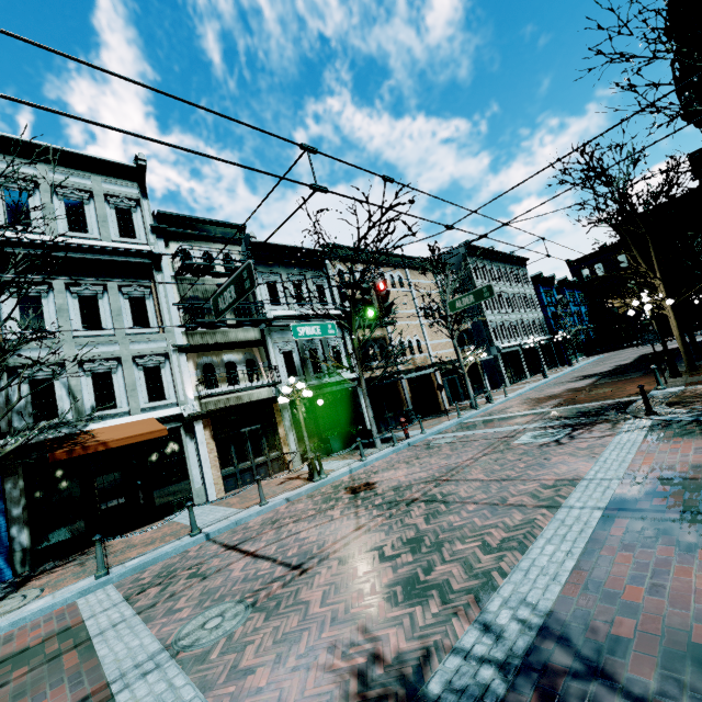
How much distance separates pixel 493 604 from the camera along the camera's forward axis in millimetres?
3811

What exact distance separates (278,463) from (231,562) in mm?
8945

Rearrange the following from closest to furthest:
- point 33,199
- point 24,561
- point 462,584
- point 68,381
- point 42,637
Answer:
point 462,584, point 42,637, point 24,561, point 68,381, point 33,199

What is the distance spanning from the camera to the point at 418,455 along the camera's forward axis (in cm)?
1249

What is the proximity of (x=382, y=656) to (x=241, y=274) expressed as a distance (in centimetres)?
528

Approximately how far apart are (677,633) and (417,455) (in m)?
9.74

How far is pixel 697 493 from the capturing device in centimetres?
504

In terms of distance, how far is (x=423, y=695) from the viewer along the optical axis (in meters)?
2.93

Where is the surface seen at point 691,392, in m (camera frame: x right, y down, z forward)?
(10.58, 1.28, 10.91)

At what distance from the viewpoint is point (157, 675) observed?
161 inches

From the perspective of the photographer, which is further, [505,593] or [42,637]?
[42,637]

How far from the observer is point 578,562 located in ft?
13.7

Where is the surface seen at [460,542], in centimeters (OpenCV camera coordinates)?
(168, 295, 541)

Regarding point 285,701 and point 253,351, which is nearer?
point 285,701

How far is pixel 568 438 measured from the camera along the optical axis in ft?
31.9

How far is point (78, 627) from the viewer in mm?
5824

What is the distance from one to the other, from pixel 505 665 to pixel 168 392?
1370 centimetres

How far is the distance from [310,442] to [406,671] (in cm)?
1430

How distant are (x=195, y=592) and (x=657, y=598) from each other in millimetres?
6449

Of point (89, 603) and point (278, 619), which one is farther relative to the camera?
point (89, 603)

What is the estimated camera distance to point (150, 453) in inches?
500

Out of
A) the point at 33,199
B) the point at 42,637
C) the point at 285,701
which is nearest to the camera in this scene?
the point at 285,701

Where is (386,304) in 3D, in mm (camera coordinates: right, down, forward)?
(847, -1108, 8344)
